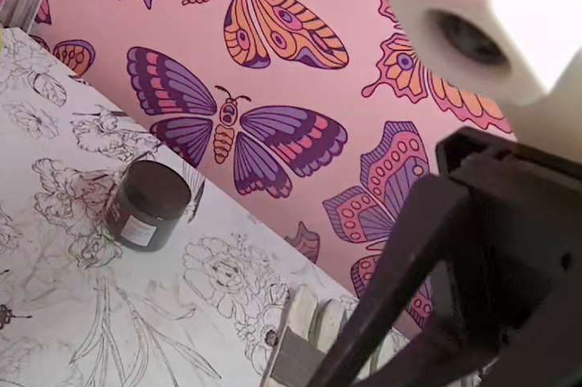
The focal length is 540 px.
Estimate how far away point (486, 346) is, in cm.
18.4
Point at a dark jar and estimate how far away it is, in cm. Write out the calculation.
Pixel: (150, 198)
Opposite edges: (115, 189), (177, 223)
Size in the image = √((177 − 115)² + (223 − 189)²) = 71 px
Actual size ≈ 6.9 cm
Depth = focal length × actual size / size in the image = 540 × 6.9 / 71 = 52.5 cm
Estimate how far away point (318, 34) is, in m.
0.694
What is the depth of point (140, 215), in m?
0.535
